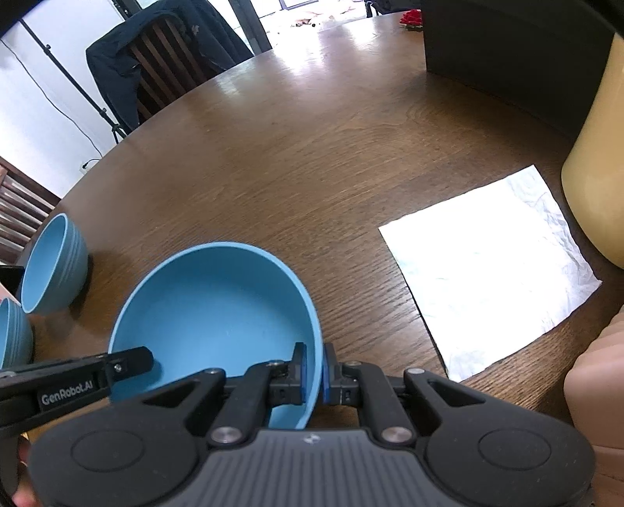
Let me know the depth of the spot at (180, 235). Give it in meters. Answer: Roughly 0.269 m.
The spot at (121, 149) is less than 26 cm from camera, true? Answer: No
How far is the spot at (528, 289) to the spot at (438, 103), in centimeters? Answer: Around 21.3 cm.
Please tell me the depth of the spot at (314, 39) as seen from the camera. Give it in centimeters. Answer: Roughly 38.3 cm from the viewpoint.
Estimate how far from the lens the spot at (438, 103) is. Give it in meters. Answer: 0.246 m, roughly.
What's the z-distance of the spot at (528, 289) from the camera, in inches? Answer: It's about 6.4 in away.
